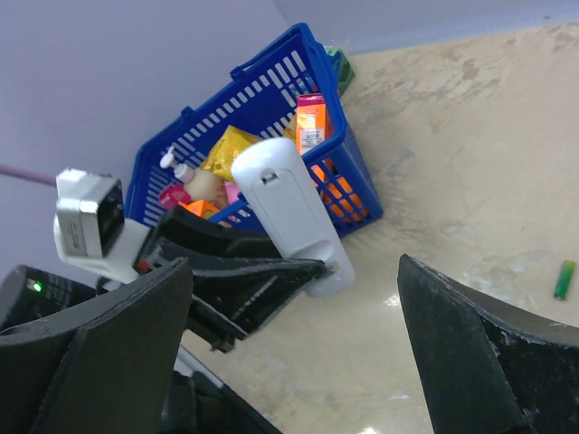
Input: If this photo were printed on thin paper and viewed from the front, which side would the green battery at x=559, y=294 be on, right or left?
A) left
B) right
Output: B
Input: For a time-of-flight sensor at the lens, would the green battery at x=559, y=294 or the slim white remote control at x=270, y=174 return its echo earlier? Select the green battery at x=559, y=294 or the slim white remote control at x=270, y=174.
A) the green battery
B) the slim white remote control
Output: B
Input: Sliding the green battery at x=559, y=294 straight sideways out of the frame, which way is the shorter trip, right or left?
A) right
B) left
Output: A
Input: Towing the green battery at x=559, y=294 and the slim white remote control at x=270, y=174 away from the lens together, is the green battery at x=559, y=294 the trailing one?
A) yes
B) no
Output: B
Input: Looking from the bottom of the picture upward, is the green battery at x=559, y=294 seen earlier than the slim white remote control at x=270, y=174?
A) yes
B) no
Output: A
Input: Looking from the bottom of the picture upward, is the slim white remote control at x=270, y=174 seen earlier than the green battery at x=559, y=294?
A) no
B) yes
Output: A
